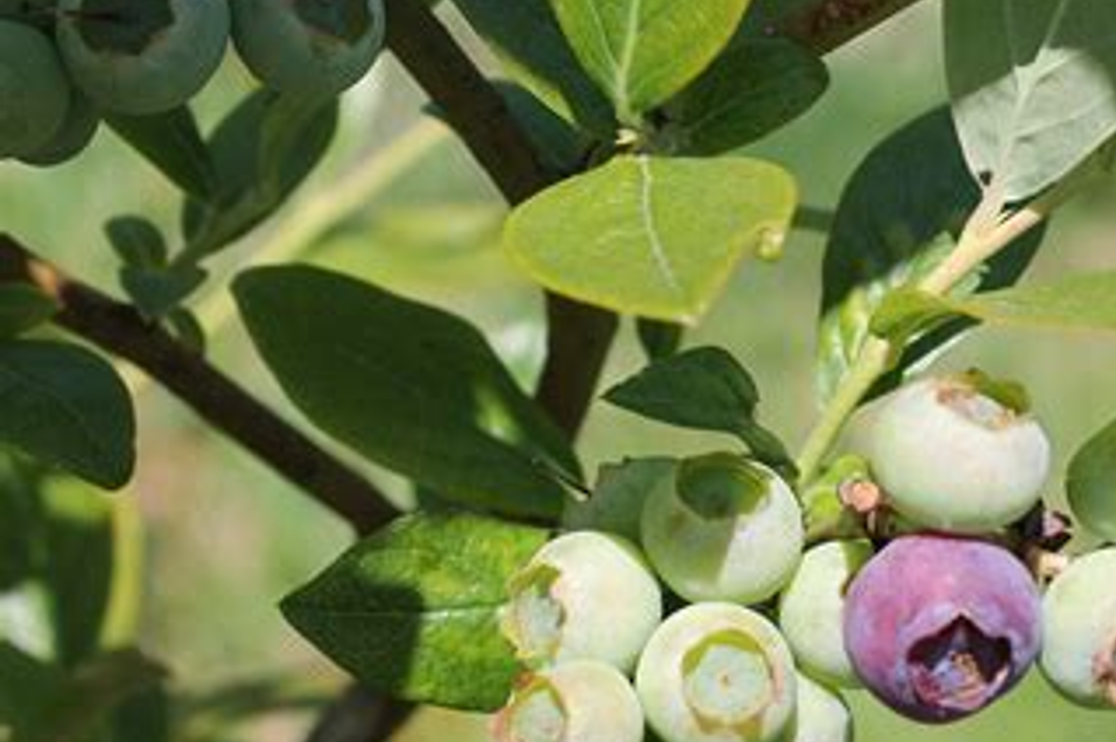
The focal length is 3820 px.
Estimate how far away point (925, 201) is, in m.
0.316
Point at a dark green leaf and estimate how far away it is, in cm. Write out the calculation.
Pixel: (407, 390)
Edge pixels: (239, 278), (561, 491)
Apparent size = sqrt((561 - 239)^2 + (491 - 278)^2) = 386 px
Physical size ≈ 3.1 cm
Distance = focal length * physical size / apparent size = 3820 * 3.1 / 386 = 30.7 cm
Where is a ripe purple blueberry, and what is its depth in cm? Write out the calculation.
Pixel: (942, 624)
Edge pixels: (848, 645), (1040, 603)
Apparent size = sqrt((1040 - 848)^2 + (645 - 603)^2) = 197 px
Physical size ≈ 1.4 cm
Distance = focal length * physical size / apparent size = 3820 * 1.4 / 197 = 27.1 cm
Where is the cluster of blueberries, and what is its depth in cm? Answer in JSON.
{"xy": [844, 603], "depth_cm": 27.1}
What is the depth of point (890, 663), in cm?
26.3
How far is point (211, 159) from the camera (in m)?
0.336
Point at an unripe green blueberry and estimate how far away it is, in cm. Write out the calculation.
Pixel: (956, 453)
Edge pixels: (862, 428), (1047, 474)
Apparent size = sqrt((1047 - 862)^2 + (474 - 428)^2) = 191 px
Physical size ≈ 1.3 cm
Distance = focal length * physical size / apparent size = 3820 * 1.3 / 191 = 26.0 cm
